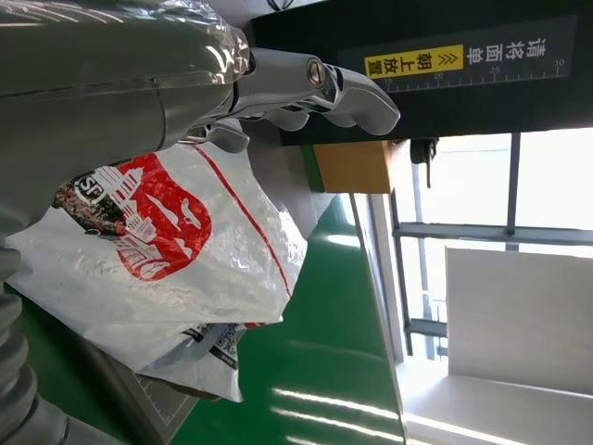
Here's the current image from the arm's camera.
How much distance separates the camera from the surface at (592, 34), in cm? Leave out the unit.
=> 31.9
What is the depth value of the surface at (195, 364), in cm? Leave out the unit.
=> 29.3
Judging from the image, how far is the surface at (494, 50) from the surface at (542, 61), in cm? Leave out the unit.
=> 4.0
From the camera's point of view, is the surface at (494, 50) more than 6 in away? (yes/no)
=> Yes
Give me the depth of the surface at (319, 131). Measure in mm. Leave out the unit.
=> 459
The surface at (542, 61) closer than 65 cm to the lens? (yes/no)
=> Yes
